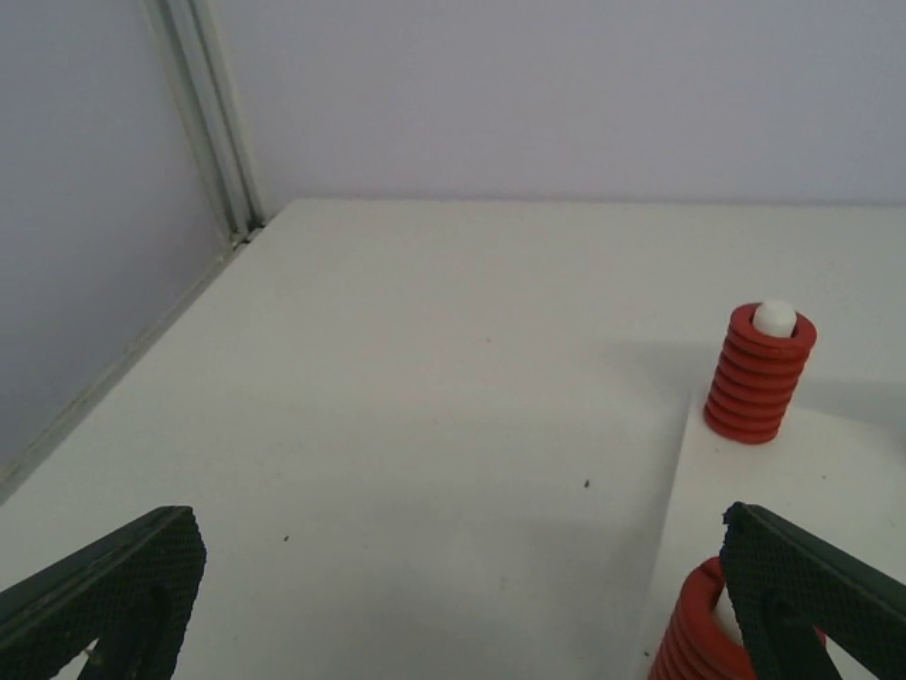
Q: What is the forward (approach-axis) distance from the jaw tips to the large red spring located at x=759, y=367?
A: approximately 11.2 cm
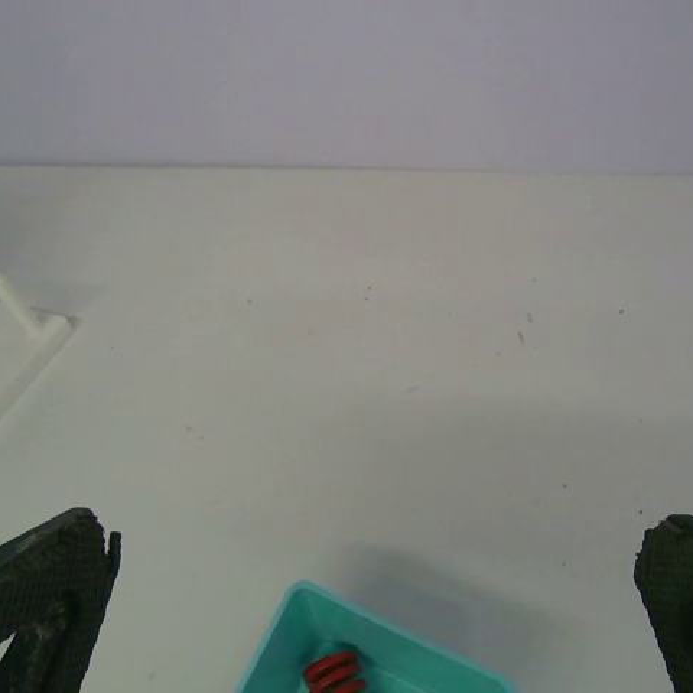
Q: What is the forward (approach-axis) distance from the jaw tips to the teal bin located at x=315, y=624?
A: approximately 12.1 cm
